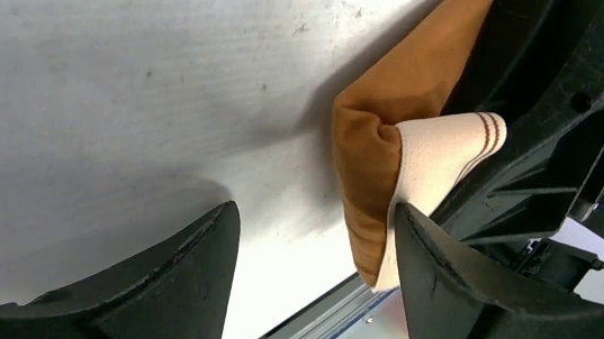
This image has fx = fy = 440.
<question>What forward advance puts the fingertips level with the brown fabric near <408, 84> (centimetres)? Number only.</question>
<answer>4.5</answer>
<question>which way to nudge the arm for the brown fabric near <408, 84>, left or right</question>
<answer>right</answer>
